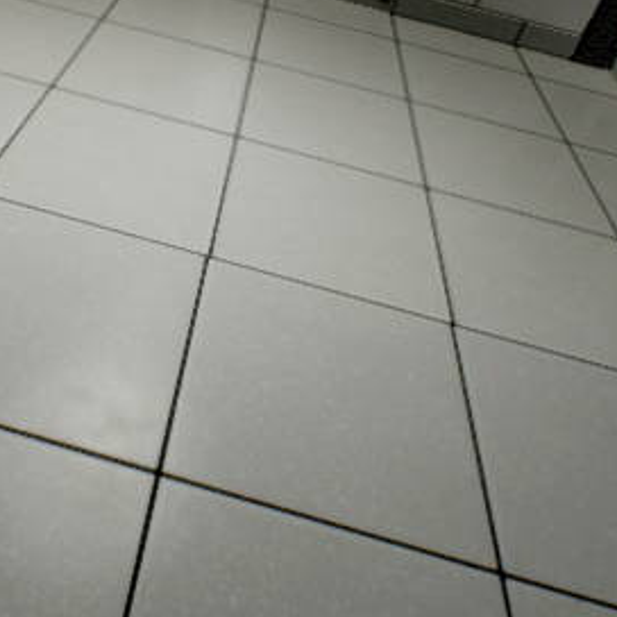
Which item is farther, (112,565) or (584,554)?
(584,554)

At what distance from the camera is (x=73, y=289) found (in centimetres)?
128

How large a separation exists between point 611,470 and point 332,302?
527mm

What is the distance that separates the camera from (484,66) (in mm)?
2692

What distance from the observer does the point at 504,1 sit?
285 centimetres

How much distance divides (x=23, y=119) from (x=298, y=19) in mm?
1310

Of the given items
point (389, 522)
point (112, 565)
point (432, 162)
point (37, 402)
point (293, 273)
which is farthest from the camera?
point (432, 162)

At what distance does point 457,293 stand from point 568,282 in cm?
32

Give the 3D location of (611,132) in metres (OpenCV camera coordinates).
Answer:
(0.97, -0.60, 2.54)

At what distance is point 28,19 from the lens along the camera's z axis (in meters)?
1.96

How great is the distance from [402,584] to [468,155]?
1.33 meters

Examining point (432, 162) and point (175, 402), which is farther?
point (432, 162)

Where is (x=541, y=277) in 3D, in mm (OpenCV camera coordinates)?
(503, -90, 1774)

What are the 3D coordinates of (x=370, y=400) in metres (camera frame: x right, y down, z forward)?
(0.09, 0.14, 1.33)

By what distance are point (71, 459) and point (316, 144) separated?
114 centimetres

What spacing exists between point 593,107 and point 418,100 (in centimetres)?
73

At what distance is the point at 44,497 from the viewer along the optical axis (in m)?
1.00

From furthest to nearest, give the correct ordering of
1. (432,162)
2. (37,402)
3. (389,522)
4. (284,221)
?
(432,162), (284,221), (389,522), (37,402)

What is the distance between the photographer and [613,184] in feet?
7.37

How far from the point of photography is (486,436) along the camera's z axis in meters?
1.36

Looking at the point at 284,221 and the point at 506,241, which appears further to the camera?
the point at 506,241

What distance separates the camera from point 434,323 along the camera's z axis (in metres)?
1.54

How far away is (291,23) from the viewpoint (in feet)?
8.22
